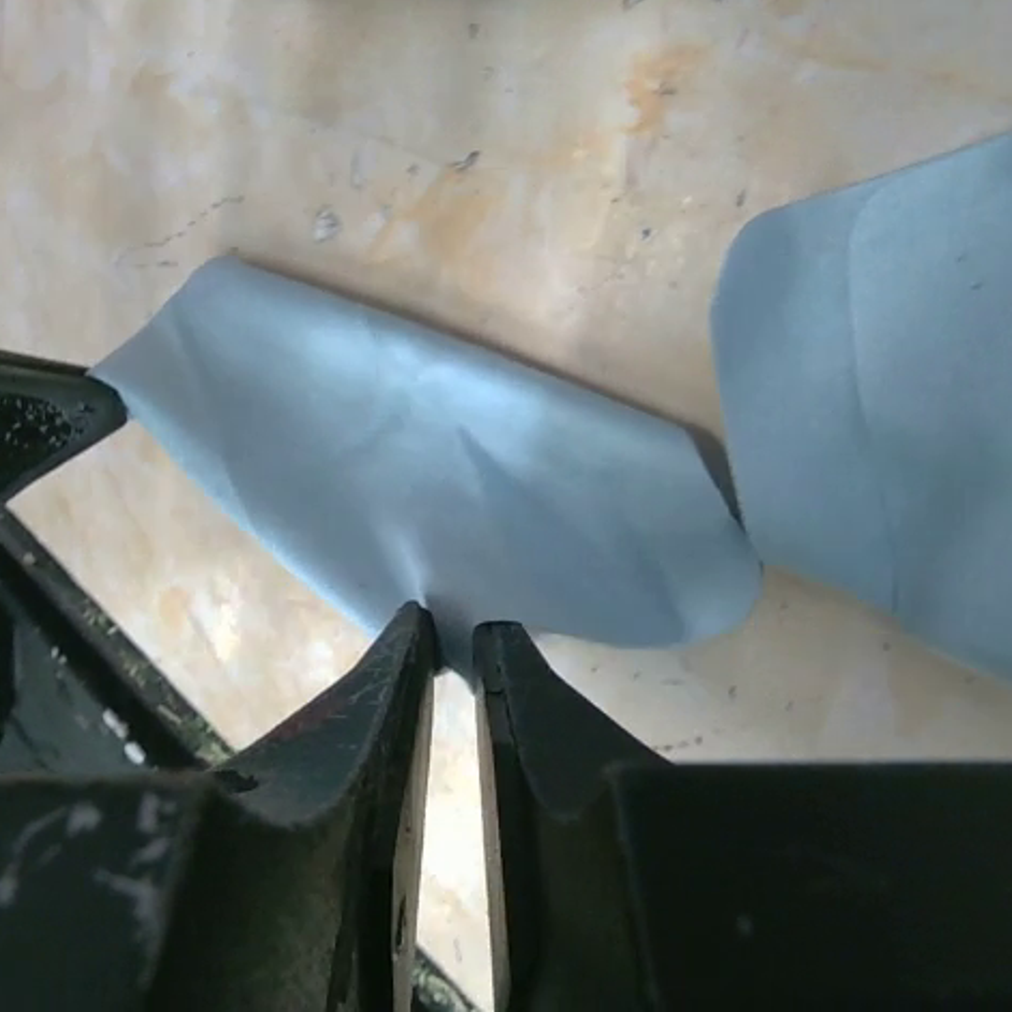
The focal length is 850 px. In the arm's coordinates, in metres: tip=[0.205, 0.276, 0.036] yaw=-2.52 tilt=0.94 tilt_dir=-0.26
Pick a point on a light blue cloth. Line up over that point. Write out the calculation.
Light blue cloth: pixel (940, 334)
Spot straight below the gripper: (517, 595)
Offset right in the image ≈ 0.067 m
Offset up in the image ≈ 0.049 m
Image right, in the arm's axes = (cos(yaw), sin(yaw)) = (cos(-2.52), sin(-2.52)) = (-0.813, -0.582)
Image up, in the arm's axes = (-sin(yaw), cos(yaw)) = (0.582, -0.813)
Move = offset right * image right + offset up * image up = 0.067 * (-0.813, -0.582) + 0.049 * (0.582, -0.813) = (-0.026, -0.079) m
Target = tip + move = (0.205, 0.276) + (-0.026, -0.079) = (0.179, 0.197) m
Length of the move = sqrt((-0.026)^2 + (-0.079)^2) = 0.083 m
Lined up already (within 0.02 m)? 0.083 >= 0.02, so no
